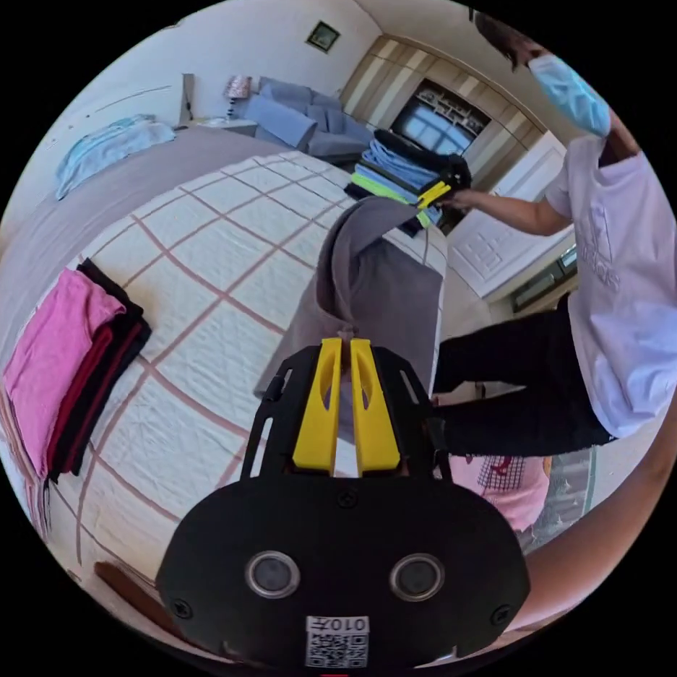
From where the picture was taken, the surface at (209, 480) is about 8 inches away.
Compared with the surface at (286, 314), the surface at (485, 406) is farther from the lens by 3 inches.
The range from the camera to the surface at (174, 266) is 12 inches.
